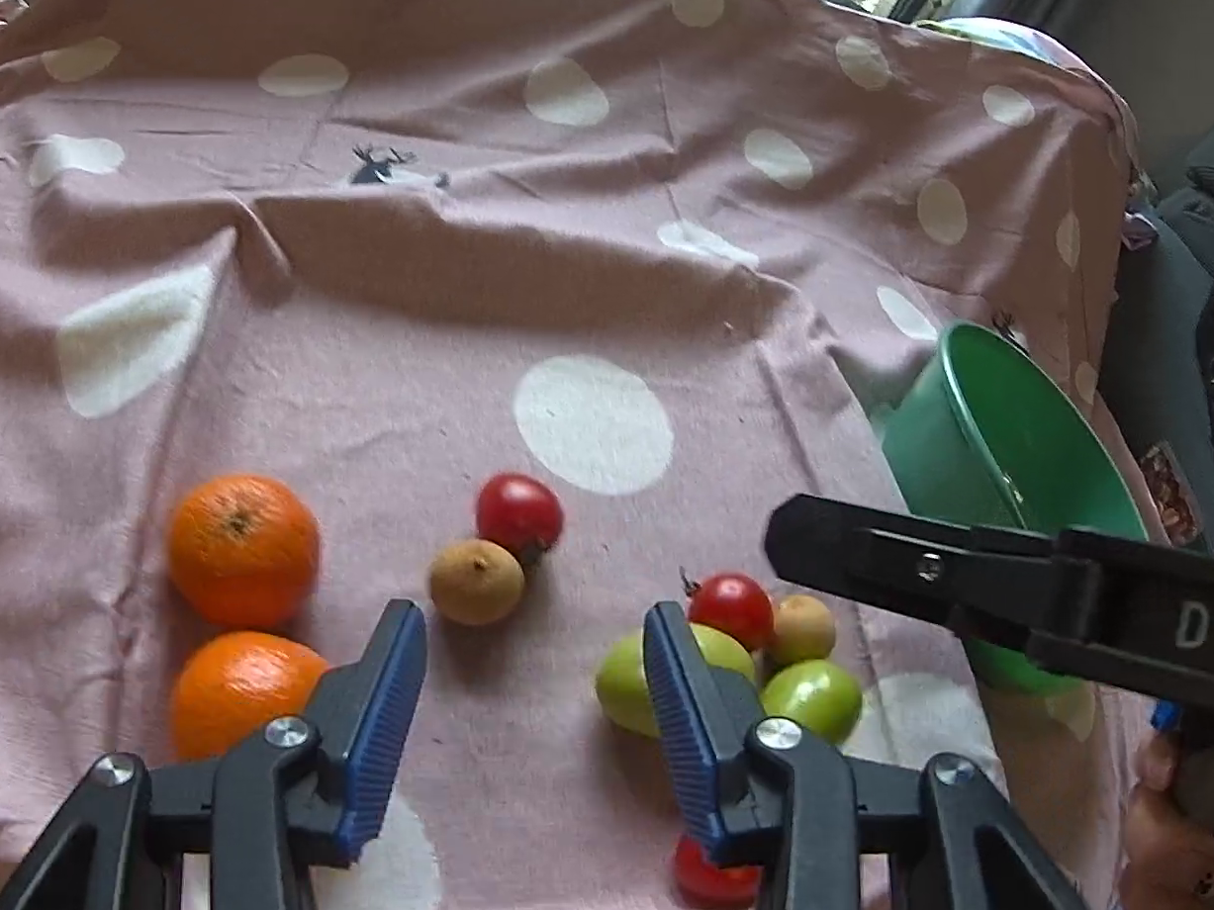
Q1. How far apart, point to point, are the bowl located at (x=951, y=436) and the cloth located at (x=660, y=217)?
A1. 24.0 centimeters

Q2. Is the small tan fruit located at (x=473, y=579) more than 4.7 centimeters wide, edge to edge? (yes/no)
A2. no

Q3. How much is the distance from the red tomato located at (x=726, y=601) to the small tan fruit located at (x=473, y=579)?
A3. 8.1 centimeters

